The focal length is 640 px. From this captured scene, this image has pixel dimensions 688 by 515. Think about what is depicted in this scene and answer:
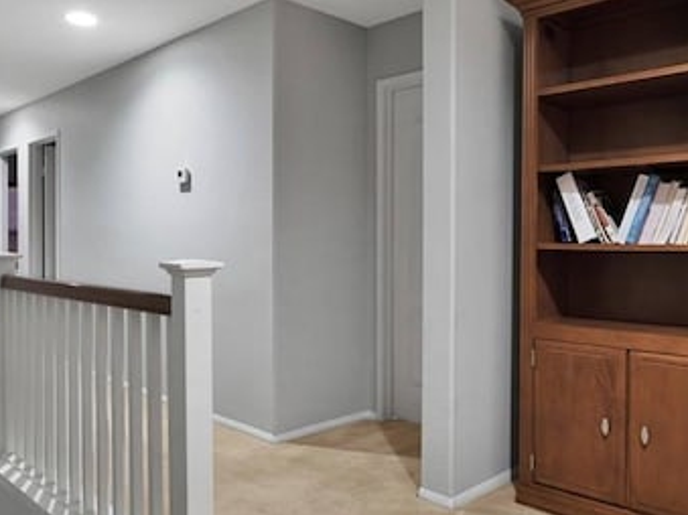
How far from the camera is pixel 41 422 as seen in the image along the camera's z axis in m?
2.64

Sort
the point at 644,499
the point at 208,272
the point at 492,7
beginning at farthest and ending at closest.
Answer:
the point at 492,7, the point at 644,499, the point at 208,272

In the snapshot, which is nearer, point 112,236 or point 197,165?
point 197,165

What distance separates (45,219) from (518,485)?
5109mm

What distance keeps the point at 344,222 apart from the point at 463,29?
1504mm

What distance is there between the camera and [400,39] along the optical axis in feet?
12.2

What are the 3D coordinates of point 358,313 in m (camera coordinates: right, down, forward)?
(0.10, 0.34, 3.89)

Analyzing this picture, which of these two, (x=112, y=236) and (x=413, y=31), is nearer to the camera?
(x=413, y=31)

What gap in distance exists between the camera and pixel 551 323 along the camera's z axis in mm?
2524

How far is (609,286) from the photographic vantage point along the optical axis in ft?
8.91

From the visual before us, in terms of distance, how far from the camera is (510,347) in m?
2.88

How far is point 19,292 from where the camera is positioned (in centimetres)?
284

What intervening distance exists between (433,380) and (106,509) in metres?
1.28

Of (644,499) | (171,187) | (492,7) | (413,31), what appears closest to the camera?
(644,499)

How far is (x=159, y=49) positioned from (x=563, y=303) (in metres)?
3.15

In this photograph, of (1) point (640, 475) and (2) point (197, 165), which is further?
(2) point (197, 165)

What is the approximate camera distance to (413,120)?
3.73 m

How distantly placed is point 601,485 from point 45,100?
5.45m

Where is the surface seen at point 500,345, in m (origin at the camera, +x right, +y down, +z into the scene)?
(0.71, 0.39, 2.81)

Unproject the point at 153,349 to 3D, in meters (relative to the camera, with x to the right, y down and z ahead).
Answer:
(-0.55, 0.27, 1.95)

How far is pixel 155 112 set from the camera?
176 inches

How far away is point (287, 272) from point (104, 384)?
1.45 m

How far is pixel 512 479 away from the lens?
2.88 m
